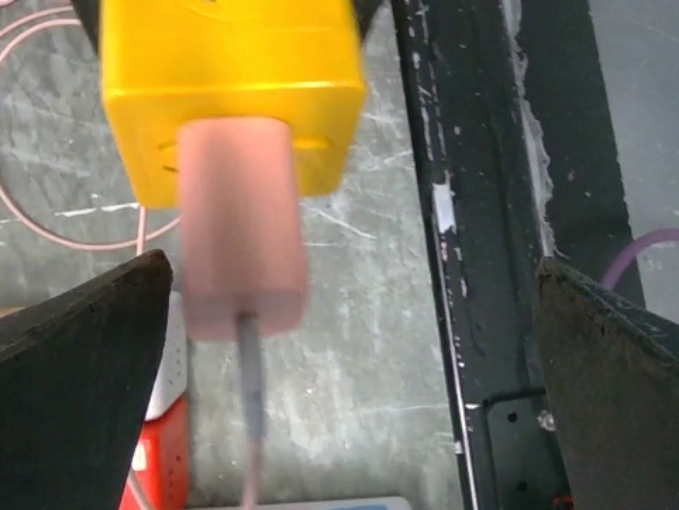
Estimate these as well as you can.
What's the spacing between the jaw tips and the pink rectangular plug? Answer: 0.032 meters.
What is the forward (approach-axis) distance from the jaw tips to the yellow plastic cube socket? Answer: 0.041 meters.
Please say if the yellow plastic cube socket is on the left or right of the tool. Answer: Left.
